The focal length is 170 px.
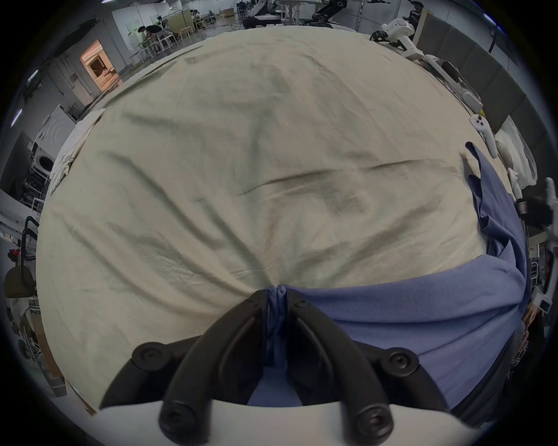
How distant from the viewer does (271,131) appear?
0.394 feet

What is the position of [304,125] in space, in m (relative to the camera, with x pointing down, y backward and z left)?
(-0.082, -0.121, -0.021)

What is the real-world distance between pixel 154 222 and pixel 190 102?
0.476 feet

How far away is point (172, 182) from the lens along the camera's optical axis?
0.113 m

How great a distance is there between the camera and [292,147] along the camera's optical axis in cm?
11.6

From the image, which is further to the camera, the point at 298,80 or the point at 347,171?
the point at 298,80

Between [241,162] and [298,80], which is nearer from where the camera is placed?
[241,162]

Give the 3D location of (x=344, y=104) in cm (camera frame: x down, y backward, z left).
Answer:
(-12.3, -13.2, -6.7)

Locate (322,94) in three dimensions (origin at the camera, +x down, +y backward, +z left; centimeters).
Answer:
(-13.8, -13.6, -4.5)

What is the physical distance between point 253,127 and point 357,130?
0.091m

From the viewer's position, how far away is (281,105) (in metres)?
0.126

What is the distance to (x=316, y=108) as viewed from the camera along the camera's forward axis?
0.422 feet

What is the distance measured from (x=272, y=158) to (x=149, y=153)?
12.6 cm

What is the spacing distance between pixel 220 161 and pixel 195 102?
4.01 inches

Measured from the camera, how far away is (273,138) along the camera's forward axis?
0.388 feet

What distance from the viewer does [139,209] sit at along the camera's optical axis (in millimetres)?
105

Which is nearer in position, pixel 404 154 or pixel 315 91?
pixel 404 154

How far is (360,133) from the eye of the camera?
0.395ft

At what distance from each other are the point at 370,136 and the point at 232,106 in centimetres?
13.4

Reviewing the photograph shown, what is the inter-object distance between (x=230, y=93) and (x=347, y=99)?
12.7cm

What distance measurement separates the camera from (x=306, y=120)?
0.123 metres
